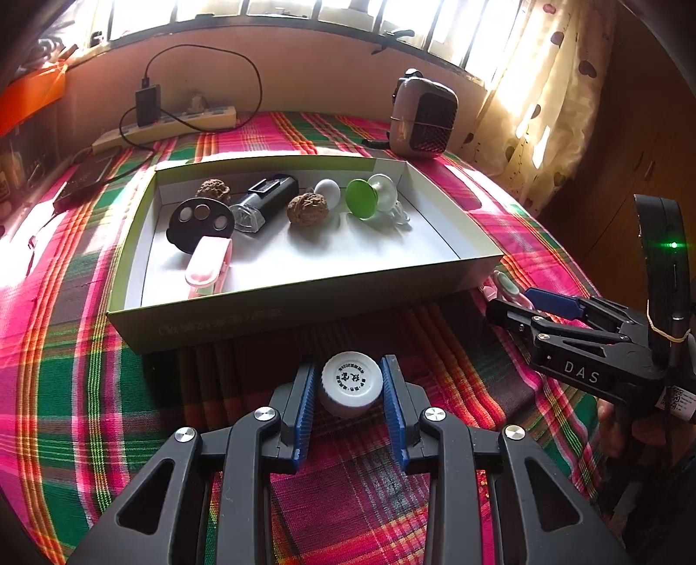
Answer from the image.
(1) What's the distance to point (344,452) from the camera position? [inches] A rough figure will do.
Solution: Approx. 4 in
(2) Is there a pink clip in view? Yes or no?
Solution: Yes
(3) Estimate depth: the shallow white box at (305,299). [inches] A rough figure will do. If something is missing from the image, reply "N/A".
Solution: Approx. 5 in
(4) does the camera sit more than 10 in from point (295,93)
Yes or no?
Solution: Yes
